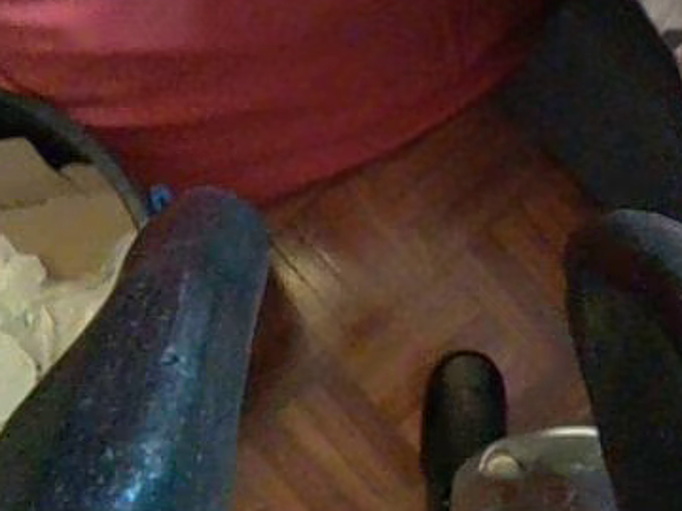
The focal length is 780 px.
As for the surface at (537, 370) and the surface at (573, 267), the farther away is the surface at (537, 370).
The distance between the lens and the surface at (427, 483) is 25 in.
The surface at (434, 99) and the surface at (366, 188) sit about 6 in from each other.
